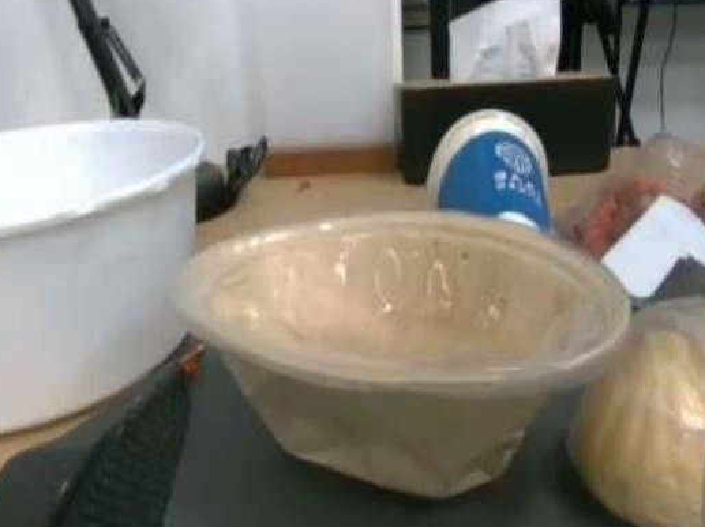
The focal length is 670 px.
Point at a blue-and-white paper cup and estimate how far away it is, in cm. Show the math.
Location: (488, 162)
Endpoints: (435, 151), (545, 176)
Size in pixels = √((545 − 435)² + (176 − 151)²) = 113 px
True size ≈ 7.7 cm
Depth = focal length × true size / size in pixels = 670 × 7.7 / 113 = 45.7 cm
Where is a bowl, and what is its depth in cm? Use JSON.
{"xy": [398, 342], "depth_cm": 34.0}
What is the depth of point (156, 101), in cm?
77.9
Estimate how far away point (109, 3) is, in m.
0.748
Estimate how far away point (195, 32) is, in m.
0.759
